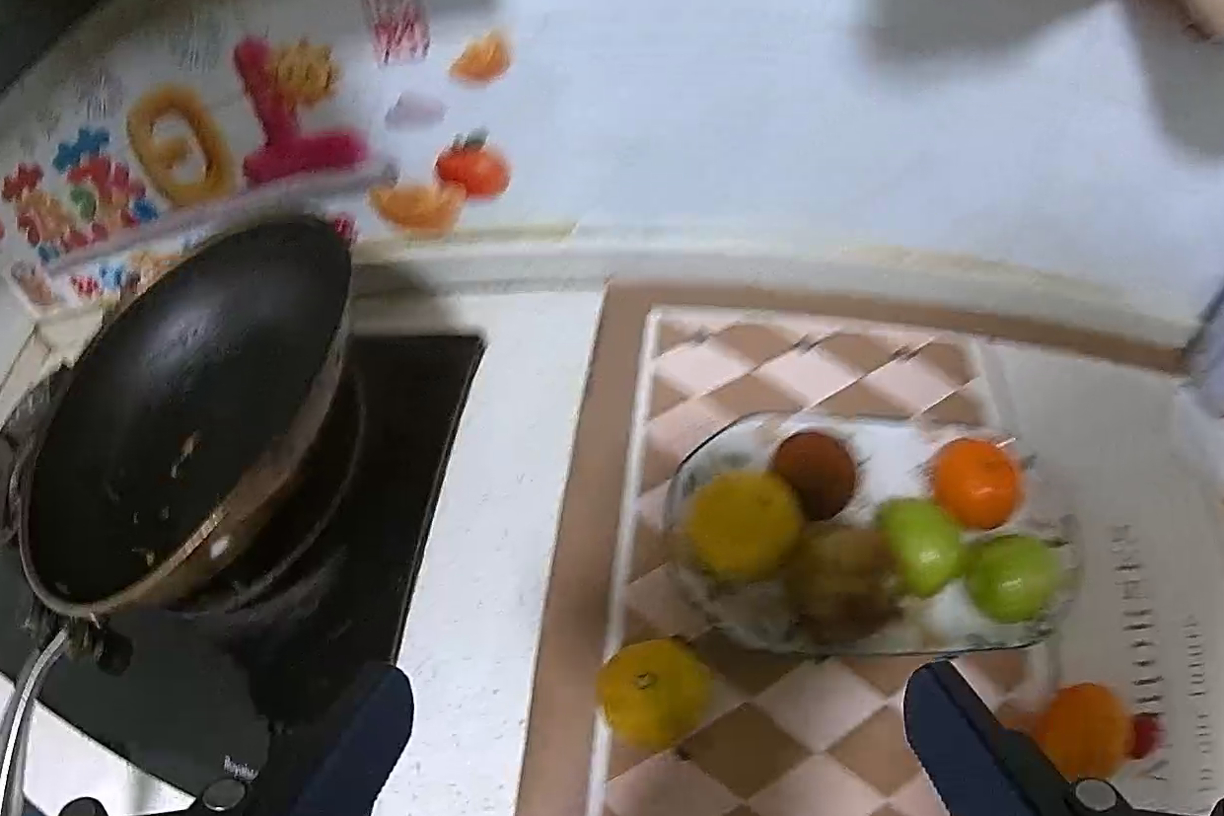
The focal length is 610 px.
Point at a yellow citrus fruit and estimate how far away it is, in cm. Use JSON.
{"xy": [654, 692], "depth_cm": 28.2}
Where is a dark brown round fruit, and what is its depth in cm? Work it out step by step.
Location: (814, 472)
Opposite edges: (792, 435), (846, 506)
Size in pixels = √((846 - 792)² + (506 - 435)²) = 89 px
True size ≈ 5.3 cm
Depth = focal length × true size / size in pixels = 610 × 5.3 / 89 = 36.3 cm
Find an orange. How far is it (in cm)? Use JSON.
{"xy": [976, 482], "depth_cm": 33.6}
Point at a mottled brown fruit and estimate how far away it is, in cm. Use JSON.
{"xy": [844, 576], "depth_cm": 29.5}
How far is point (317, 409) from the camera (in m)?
0.286
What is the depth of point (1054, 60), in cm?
26.7
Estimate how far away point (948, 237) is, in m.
0.431
